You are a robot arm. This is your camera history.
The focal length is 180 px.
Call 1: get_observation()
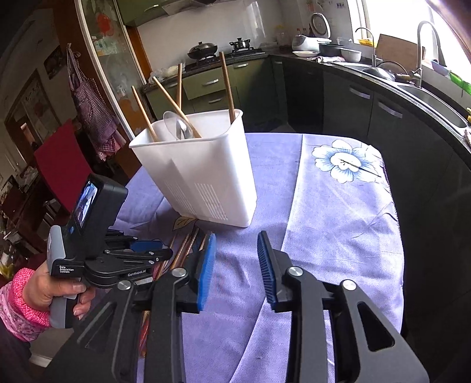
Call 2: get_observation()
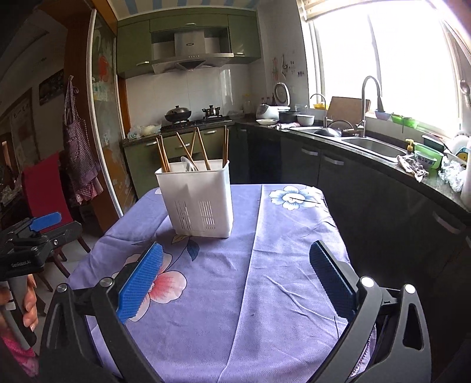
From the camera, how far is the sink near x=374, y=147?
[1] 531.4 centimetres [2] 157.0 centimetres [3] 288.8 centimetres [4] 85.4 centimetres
4
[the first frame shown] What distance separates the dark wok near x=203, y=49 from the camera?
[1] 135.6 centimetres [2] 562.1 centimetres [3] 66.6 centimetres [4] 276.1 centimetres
1
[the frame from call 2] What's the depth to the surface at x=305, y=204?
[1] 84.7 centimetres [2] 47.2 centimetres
2
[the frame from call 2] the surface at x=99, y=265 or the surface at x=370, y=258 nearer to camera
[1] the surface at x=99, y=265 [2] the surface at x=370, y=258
1
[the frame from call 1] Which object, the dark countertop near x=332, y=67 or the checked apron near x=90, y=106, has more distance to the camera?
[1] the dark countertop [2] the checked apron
2
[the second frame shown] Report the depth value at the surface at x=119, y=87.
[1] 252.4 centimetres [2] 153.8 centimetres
2
